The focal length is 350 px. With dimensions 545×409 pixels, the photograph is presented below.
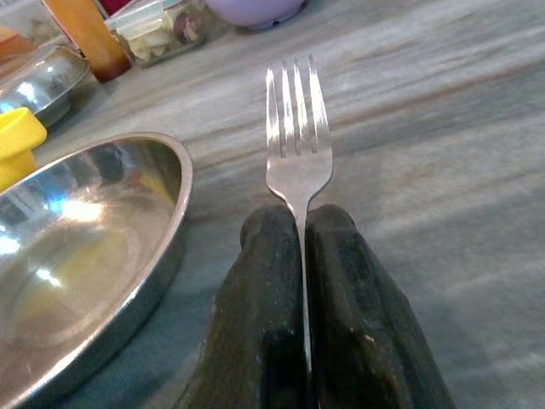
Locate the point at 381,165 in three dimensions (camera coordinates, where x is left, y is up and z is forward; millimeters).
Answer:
(-49, 14, 152)

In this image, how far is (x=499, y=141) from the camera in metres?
0.138

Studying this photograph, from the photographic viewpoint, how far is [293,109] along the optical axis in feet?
0.511

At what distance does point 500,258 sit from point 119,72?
1.497ft

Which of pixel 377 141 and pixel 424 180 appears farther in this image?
pixel 377 141

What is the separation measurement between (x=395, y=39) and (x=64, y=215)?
24.1 cm

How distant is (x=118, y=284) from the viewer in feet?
0.494

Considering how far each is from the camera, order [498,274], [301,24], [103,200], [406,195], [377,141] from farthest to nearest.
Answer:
[301,24]
[103,200]
[377,141]
[406,195]
[498,274]

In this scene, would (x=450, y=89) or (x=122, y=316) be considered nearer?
(x=122, y=316)

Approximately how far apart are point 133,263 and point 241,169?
7.2 cm

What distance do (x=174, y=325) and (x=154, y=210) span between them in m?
0.063

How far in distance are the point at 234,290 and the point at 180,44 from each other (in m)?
0.399

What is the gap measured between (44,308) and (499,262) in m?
0.188

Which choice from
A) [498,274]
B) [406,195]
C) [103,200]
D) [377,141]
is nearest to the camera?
[498,274]

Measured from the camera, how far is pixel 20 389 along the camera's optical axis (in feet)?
0.313

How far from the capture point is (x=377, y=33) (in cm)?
25.4

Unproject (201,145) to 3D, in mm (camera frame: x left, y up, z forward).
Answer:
(46, 34, 223)

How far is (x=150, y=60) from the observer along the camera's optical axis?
1.334ft

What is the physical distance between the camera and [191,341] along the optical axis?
0.122 metres

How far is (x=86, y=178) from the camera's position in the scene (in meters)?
0.202

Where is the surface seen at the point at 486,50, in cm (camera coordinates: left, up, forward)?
(-11.7, 8.0, 18.7)

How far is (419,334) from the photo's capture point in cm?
6.1

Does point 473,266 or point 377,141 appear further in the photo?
point 377,141
